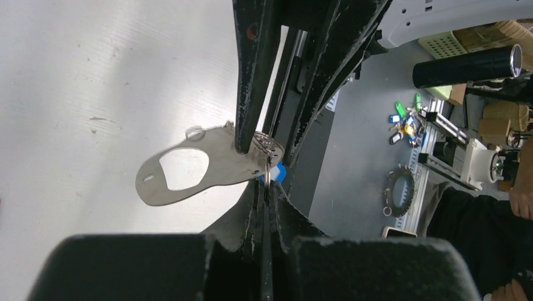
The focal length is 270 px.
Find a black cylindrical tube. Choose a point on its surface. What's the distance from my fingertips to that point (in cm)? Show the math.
Where the fingertips would meet: at (267, 186), depth ≈ 14.9 cm
Black cylindrical tube: at (491, 64), depth ≈ 60.2 cm
Ahead = object depth − fingertip depth = 60.2 − 14.9 = 45.3 cm
Right of the fingertips ≈ 49.6 cm
Down from the fingertips ≈ -21.7 cm
Distance = √(ahead² + right² + down²) = √(45.3² + 49.6² + (-21.7)²) = 70.6 cm
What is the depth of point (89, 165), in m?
0.330
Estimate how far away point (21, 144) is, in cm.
29.3
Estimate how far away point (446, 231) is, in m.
0.992
